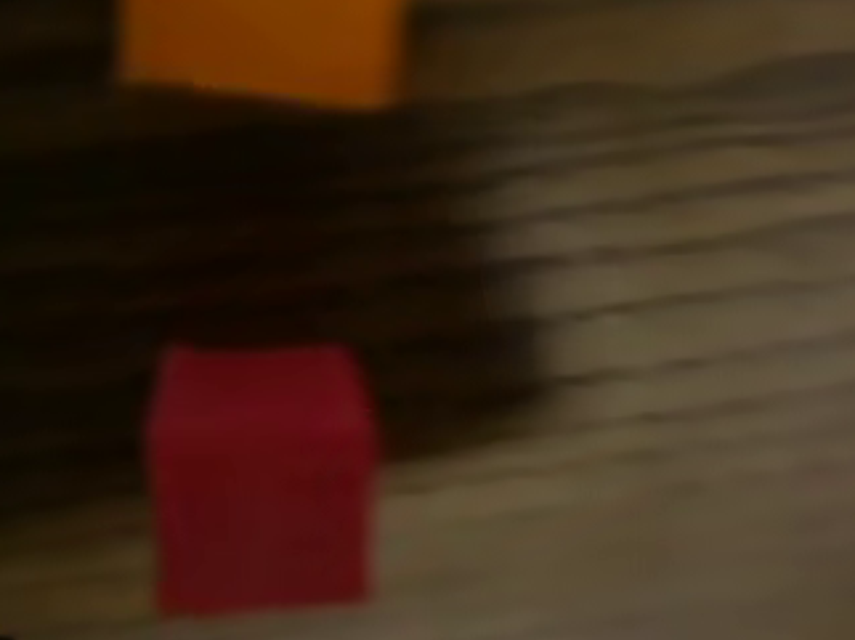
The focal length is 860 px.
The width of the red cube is 2.5 centimetres.
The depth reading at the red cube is 9.8 centimetres.
